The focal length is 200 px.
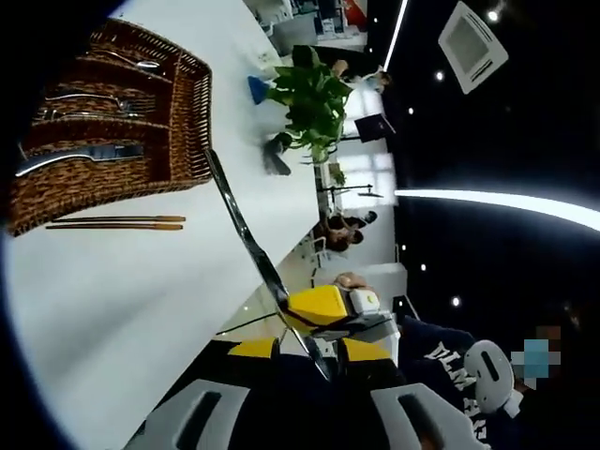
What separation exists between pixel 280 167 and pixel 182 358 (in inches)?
25.39

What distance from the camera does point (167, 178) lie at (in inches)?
8.08

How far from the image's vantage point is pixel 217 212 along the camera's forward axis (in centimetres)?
37.9

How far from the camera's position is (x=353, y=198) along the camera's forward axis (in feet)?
12.82

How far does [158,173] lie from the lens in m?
0.20

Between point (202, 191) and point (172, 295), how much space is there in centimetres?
20.0

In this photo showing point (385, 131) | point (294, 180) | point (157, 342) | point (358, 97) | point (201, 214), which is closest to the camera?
point (157, 342)

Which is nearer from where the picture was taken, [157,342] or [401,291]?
[157,342]

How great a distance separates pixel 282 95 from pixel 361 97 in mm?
4328

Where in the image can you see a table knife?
[243,227]

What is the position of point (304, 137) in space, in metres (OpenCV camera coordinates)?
(-0.020, -0.316, 0.548)

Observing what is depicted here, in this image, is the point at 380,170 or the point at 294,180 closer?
the point at 294,180

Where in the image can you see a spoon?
(141, 64)

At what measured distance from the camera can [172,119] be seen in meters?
0.23

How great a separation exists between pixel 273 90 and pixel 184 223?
464 mm

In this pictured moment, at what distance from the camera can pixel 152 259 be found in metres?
0.21

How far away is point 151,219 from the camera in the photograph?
211mm

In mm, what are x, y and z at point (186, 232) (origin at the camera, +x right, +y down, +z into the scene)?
(-208, -13, 284)

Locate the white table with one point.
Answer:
(122,300)

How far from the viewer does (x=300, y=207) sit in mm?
1171

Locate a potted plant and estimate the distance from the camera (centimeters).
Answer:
(309,94), 45.2 centimeters

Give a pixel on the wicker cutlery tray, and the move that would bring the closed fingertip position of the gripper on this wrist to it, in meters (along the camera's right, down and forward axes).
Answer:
(192,122), offset (-0.215, -0.269, 0.144)
